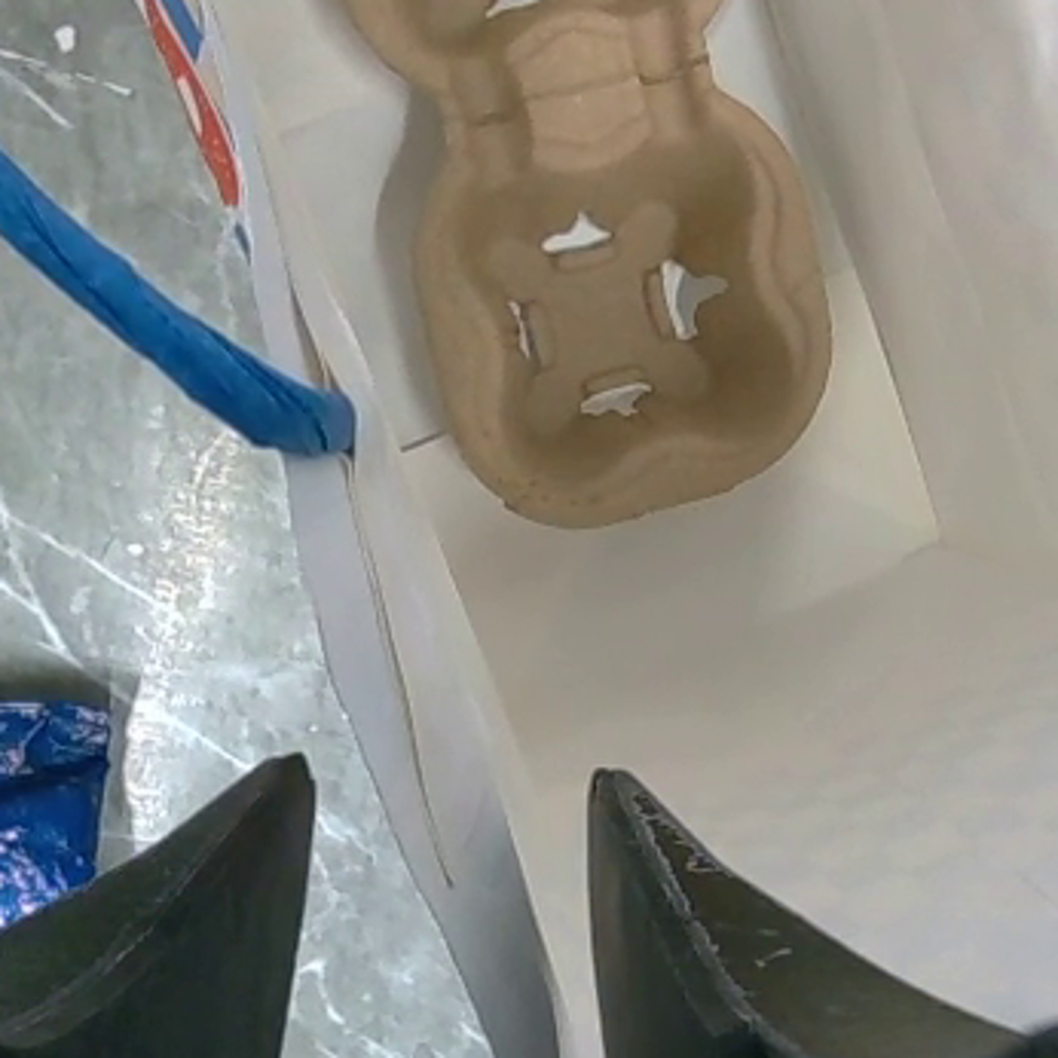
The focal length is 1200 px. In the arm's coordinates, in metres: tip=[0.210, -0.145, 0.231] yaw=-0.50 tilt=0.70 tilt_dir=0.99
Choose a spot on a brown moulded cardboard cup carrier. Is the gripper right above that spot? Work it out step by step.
Brown moulded cardboard cup carrier: pixel (616, 255)
Going straight down, the gripper lands at: (434, 578)
Error right in the picture ≈ 0.047 m
Error up in the picture ≈ 0.089 m
Picture right, in the arm's axes = (cos(yaw), sin(yaw)) = (cos(-0.50), sin(-0.50)) = (0.878, -0.479)
Picture up, in the arm's axes = (-sin(yaw), cos(yaw)) = (0.479, 0.878)
Move = error right × picture right + error up × picture up = 0.047 × (0.878, -0.479) + 0.089 × (0.479, 0.878) = (0.084, 0.056) m
Target = tip + move = (0.210, -0.145) + (0.084, 0.056) = (0.294, -0.089) m
Distance to move = √(0.084² + 0.056²) = 0.101 m
Lined up (within 0.02 m)? 0.101 ≥ 0.02, so no
